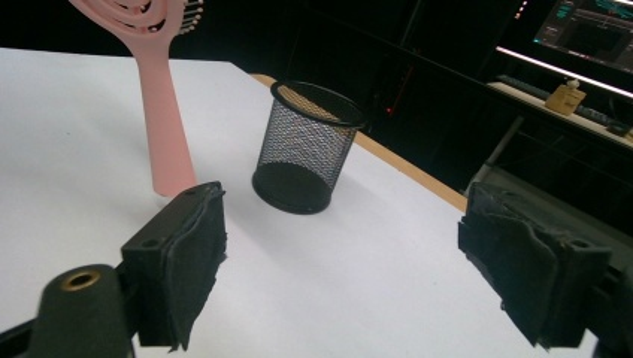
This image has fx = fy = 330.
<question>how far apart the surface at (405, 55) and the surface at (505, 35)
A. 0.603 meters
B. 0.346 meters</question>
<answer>A.</answer>
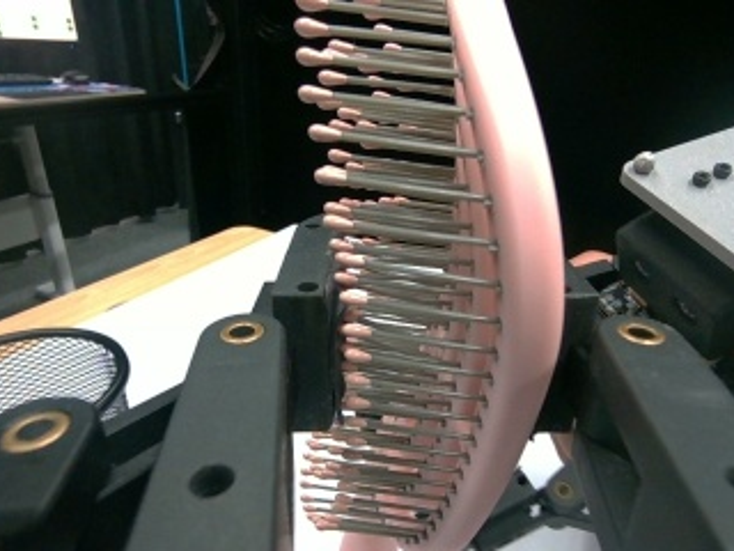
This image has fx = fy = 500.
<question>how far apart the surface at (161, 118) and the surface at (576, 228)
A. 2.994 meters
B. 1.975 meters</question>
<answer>B.</answer>
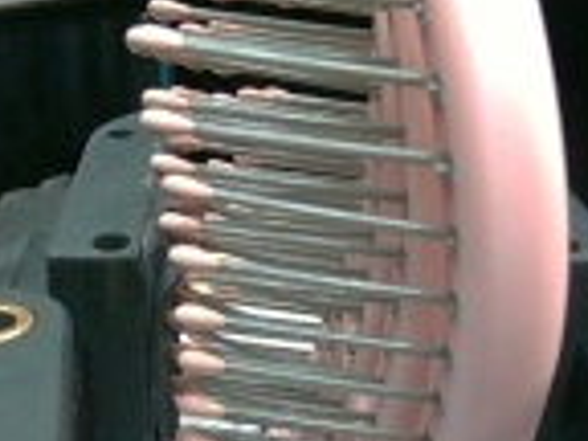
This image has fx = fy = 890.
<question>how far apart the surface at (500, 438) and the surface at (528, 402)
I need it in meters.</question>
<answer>0.004 meters</answer>
